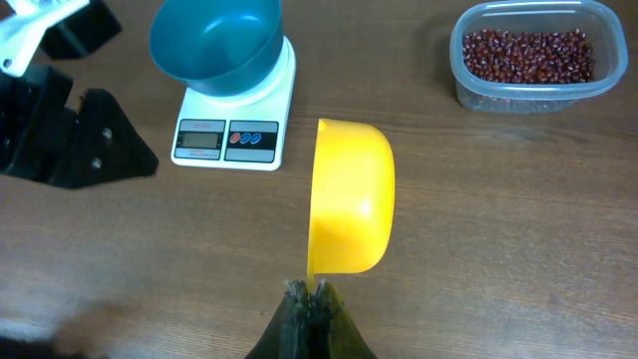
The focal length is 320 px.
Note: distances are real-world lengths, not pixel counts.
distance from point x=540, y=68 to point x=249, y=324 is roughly 437 millimeters
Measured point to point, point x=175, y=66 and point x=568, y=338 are 529 millimeters apart.
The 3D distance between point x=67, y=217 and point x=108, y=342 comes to 186 millimeters.
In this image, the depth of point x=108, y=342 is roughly 381 millimeters.
